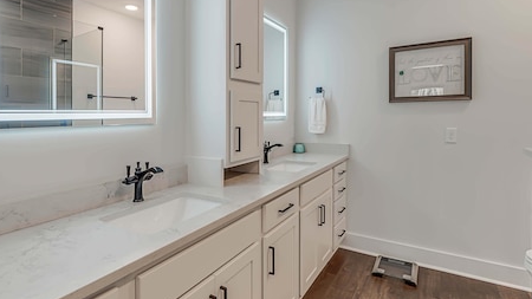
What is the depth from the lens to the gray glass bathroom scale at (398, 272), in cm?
232.4
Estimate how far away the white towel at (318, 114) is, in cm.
282.9
